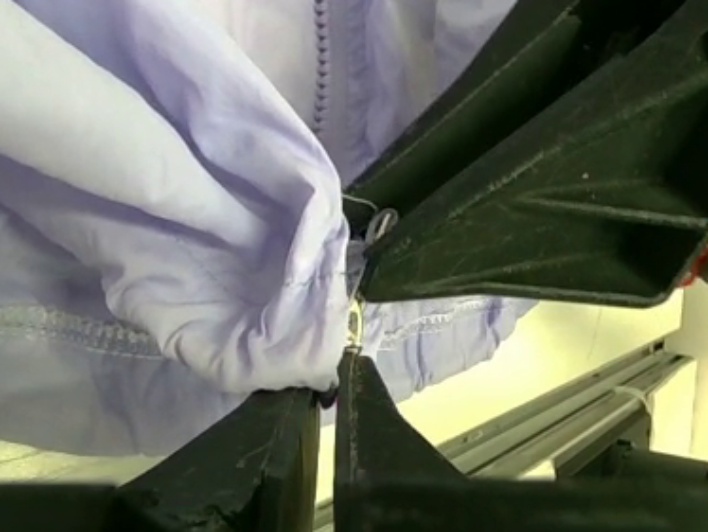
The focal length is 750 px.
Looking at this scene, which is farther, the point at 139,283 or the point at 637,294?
the point at 637,294

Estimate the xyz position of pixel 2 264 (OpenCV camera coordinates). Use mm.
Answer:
(-62, 0, 131)

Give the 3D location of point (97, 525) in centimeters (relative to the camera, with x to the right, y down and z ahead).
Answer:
(-1.3, 1.3, 3.6)

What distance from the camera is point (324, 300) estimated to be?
12.6 cm

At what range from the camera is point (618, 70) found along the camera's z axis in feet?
0.455

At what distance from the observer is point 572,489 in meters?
0.034

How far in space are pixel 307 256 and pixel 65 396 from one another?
0.058 m

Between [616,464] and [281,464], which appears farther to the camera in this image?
[616,464]

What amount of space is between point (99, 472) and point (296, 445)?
80mm

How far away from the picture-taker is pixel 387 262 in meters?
0.146

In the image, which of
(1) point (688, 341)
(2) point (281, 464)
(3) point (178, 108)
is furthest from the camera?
(1) point (688, 341)

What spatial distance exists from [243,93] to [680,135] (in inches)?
3.57

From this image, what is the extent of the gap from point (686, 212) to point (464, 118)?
52 millimetres

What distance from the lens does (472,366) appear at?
0.316 metres

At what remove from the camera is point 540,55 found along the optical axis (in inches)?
5.99

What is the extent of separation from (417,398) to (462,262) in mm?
135

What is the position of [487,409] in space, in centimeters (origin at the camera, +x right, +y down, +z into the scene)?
(6.0, 6.5, 33.2)

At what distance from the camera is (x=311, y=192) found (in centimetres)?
12.8

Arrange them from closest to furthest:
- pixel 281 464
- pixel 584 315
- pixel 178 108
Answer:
pixel 281 464, pixel 178 108, pixel 584 315

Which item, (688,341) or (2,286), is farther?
(688,341)

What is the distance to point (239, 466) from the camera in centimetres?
8.6

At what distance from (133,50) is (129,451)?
8.3 cm

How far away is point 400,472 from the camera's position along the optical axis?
0.084 meters
